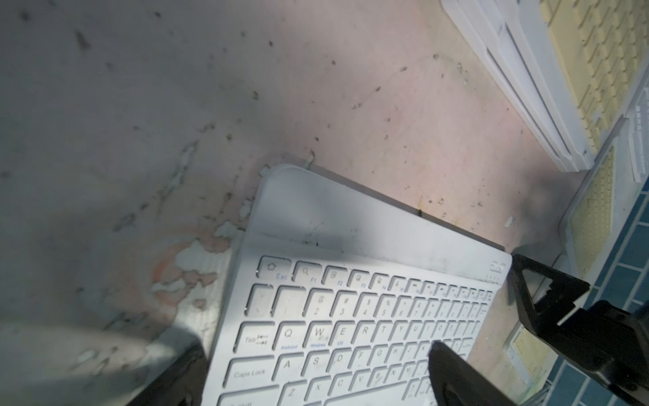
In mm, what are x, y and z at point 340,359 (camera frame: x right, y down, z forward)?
(13, 78, 132)

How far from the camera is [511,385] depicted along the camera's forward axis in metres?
0.375

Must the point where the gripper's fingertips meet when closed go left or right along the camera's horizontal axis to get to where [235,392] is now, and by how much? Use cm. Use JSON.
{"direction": "left", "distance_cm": 3.8}

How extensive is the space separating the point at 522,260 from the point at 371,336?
18.5 centimetres

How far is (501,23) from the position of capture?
10.8 centimetres

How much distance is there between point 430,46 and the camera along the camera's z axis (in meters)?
0.107

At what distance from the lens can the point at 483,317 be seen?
0.217m

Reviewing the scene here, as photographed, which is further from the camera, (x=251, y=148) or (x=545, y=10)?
(x=545, y=10)

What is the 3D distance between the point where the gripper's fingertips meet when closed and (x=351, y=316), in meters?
0.037

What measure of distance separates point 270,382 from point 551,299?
26.6 centimetres

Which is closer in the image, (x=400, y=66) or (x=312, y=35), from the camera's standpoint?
(x=312, y=35)

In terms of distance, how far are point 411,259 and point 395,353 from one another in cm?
6.7

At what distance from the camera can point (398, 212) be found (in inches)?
4.88

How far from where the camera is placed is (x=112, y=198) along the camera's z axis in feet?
0.220

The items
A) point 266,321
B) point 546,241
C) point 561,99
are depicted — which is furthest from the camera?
point 546,241

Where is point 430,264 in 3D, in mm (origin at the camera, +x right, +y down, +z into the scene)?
(76, 31, 153)

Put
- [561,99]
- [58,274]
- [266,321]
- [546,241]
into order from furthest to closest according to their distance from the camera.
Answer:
[546,241], [561,99], [266,321], [58,274]

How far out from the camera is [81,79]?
58 mm

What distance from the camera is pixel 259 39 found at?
2.91 inches

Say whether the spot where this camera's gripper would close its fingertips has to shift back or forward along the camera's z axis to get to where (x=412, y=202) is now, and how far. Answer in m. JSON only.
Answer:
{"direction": "forward", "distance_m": 0.036}

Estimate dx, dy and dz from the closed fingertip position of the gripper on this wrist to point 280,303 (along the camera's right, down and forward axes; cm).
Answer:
(-1.7, -1.4, 0.7)

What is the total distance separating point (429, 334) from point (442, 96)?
15.7 centimetres

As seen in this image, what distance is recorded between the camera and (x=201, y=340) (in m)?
0.092

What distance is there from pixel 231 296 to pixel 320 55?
0.093 meters

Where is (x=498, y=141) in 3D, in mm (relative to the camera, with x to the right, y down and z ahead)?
(125, -49, 157)

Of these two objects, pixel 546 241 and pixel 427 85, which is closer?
pixel 427 85
